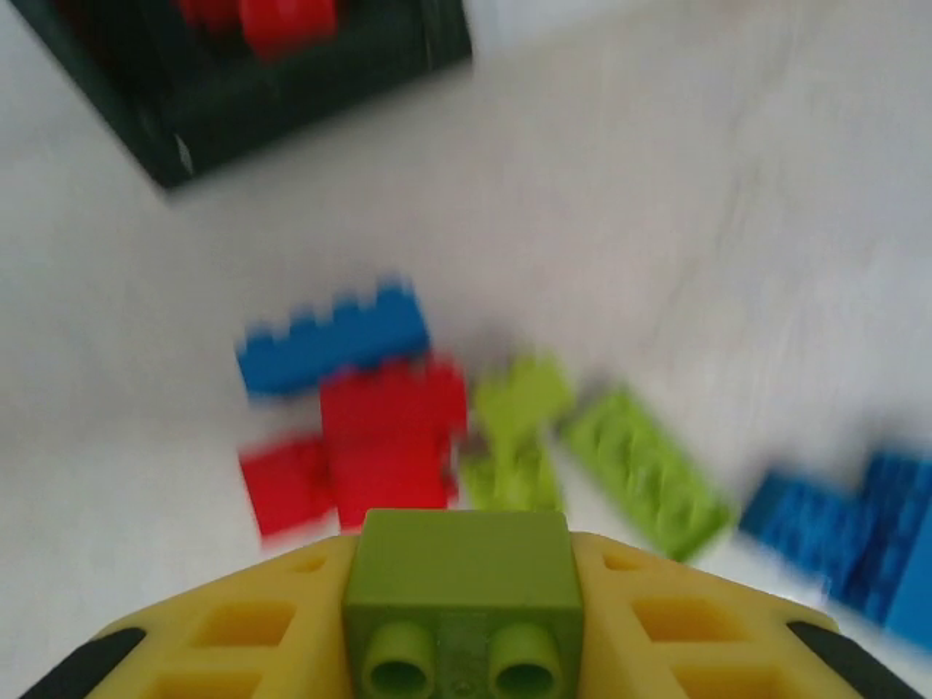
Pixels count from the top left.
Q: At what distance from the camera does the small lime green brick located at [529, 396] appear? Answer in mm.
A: 187 mm
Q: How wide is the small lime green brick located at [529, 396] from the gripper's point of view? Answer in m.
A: 0.021 m
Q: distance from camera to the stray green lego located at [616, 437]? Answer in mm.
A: 205 mm
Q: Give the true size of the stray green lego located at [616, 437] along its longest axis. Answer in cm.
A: 6.3 cm
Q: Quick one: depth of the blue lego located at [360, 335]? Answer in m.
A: 0.190 m
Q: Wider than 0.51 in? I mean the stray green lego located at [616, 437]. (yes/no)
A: yes
